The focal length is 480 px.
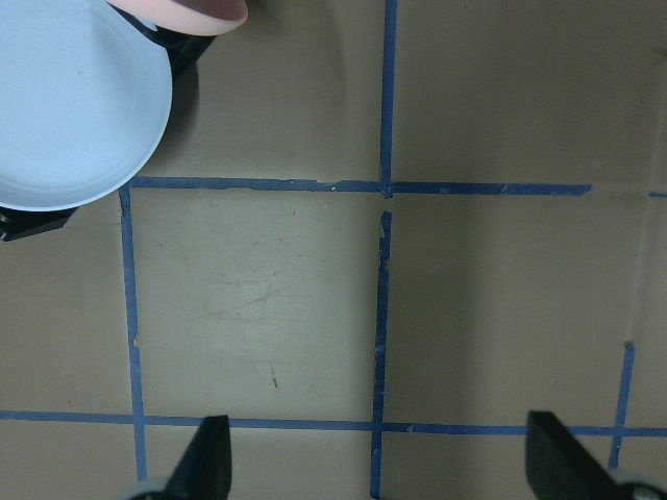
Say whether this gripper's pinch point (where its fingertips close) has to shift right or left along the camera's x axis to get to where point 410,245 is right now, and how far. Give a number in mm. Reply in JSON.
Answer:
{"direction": "right", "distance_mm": 56}

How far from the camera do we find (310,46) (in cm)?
42.6

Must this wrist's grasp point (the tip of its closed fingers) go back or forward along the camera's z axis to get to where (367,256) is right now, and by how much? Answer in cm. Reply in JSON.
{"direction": "forward", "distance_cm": 29.9}

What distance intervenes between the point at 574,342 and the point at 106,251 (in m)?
0.46

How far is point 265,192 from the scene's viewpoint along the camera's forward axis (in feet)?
1.48

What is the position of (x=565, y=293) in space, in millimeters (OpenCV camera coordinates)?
(217, 42, 460)

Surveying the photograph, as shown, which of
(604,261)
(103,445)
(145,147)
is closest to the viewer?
(145,147)

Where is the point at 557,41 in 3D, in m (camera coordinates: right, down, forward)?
(0.191, -0.181, 0.419)

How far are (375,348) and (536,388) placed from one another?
6.50 inches

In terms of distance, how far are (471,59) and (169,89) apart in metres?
0.26

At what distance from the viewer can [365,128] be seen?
0.44 m

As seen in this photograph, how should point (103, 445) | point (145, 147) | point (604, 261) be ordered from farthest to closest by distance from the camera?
point (103, 445)
point (604, 261)
point (145, 147)

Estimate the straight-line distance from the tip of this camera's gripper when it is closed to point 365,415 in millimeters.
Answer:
348

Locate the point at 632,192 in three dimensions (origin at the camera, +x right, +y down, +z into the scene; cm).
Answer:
(26.8, -5.2, 43.8)

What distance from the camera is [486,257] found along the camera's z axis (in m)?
0.46

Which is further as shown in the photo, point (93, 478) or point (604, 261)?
point (93, 478)

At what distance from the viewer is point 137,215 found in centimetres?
45.9

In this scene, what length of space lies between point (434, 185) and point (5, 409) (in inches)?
19.43

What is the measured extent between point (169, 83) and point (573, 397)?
477 millimetres

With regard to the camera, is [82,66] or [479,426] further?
[479,426]

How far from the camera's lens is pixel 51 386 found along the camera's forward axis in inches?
19.43

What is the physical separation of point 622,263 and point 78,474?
592 mm

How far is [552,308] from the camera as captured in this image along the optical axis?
0.46m

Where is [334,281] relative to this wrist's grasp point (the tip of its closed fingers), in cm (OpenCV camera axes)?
(-1.6, -2.7, 30.5)

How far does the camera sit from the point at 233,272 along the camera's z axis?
46.6 cm

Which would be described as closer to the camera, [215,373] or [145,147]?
[145,147]

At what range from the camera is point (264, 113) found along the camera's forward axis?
438mm
